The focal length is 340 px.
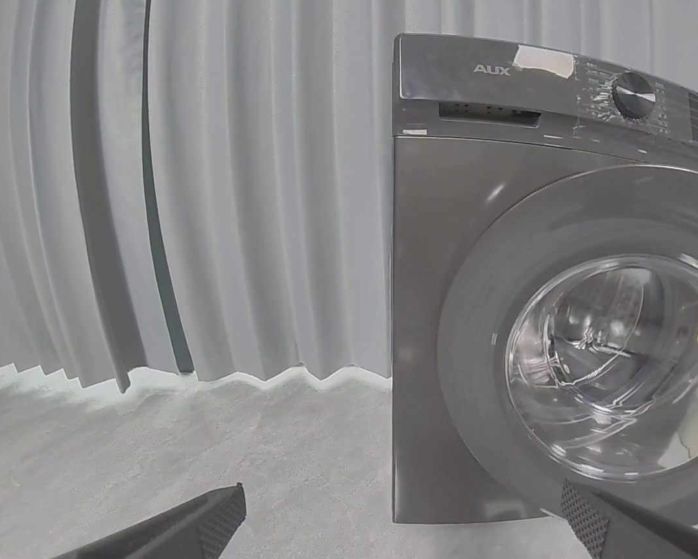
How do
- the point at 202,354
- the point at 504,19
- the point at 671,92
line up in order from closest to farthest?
the point at 671,92, the point at 504,19, the point at 202,354

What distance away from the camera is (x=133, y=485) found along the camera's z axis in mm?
697

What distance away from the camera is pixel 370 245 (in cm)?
94.0

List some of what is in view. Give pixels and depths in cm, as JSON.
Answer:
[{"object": "pleated curtain", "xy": [161, 148], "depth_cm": 88.5}]

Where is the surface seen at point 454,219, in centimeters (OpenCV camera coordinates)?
(12.5, -7.3, 39.3)

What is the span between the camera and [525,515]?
52.7cm

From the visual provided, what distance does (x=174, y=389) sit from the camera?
3.643ft

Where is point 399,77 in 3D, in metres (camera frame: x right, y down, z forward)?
(0.051, -0.227, 0.349)

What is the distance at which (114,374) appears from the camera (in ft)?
3.23

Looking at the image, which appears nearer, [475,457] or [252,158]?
[475,457]

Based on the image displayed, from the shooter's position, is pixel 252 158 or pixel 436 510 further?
pixel 252 158

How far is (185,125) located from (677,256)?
1140 millimetres

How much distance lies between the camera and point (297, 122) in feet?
2.84

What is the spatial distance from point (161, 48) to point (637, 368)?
4.380 ft

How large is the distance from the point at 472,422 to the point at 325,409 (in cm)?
63.0

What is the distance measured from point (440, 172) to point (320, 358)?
0.80 meters

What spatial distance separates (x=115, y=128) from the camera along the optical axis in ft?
2.81

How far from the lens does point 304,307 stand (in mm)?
1024
